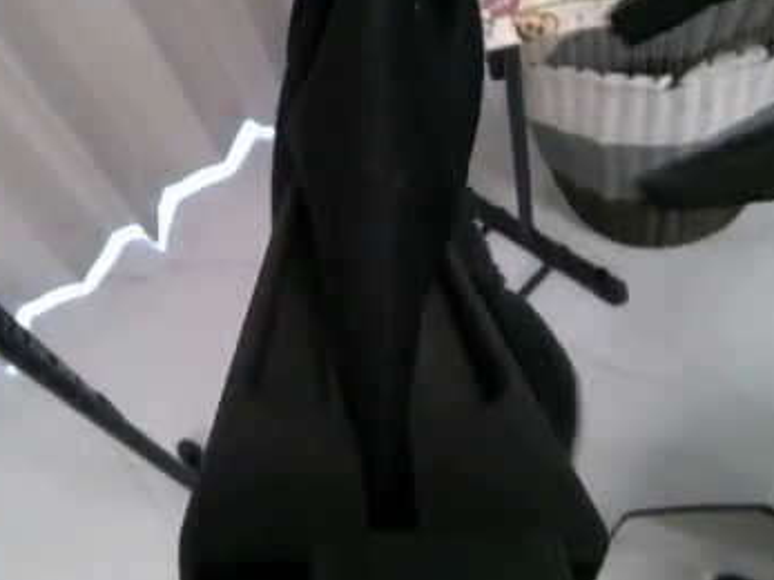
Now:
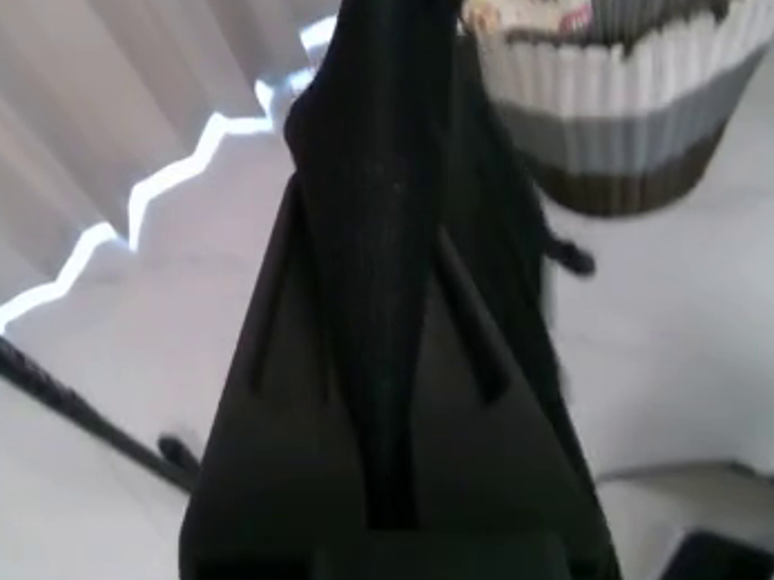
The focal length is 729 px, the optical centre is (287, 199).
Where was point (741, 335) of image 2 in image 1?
out of view
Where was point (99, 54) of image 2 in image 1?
[138, 57]
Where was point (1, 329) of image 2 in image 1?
[29, 325]
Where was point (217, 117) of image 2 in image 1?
[249, 123]
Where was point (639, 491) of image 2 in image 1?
[665, 530]
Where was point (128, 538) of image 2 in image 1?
[143, 541]
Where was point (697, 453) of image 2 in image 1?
[725, 493]
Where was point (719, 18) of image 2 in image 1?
[771, 51]
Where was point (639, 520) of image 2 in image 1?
[666, 560]
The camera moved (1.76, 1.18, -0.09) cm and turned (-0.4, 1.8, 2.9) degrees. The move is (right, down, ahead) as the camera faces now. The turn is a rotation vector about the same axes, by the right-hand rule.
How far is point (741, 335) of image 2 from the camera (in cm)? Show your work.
Same point in image 1: out of view, so can't triangulate
Depth by eye ≈ 114.8 cm
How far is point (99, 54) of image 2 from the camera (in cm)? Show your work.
Same point in image 1: (138, 57)
Lens distortion: small
Corrected for the turn = (138, 57) rotated by (0.4, -1.8, -2.9) degrees = (107, 59)
Parallax in x = 107 − 99 = 8 px, too small to triangulate
Depth by eye ≈ 147.0 cm
